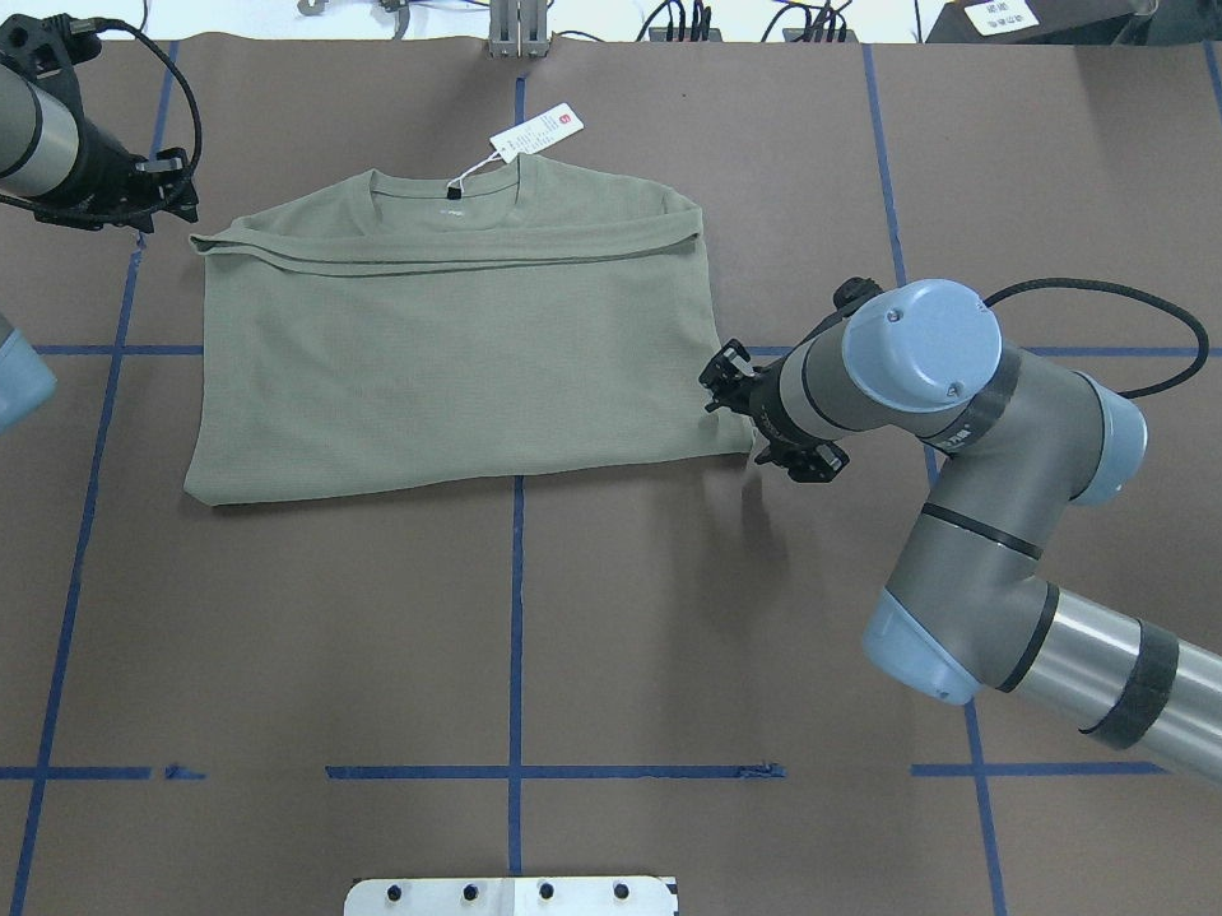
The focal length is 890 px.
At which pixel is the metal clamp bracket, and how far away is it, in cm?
(400, 9), 119.2 cm
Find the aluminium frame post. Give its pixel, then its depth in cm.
(516, 28), 99.1 cm
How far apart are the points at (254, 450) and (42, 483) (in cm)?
20.8
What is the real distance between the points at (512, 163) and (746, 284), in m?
0.286
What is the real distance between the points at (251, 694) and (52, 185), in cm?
43.7
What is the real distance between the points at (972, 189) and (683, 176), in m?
0.317
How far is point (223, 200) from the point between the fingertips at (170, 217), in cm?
15.3
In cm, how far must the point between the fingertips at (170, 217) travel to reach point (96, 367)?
18.2
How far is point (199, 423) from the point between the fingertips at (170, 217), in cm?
19.3
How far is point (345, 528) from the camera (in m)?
0.831
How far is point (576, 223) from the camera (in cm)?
94.6
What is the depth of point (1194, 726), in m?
0.501
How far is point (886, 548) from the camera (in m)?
0.828
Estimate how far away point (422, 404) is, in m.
0.866
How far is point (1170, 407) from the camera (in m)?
0.887
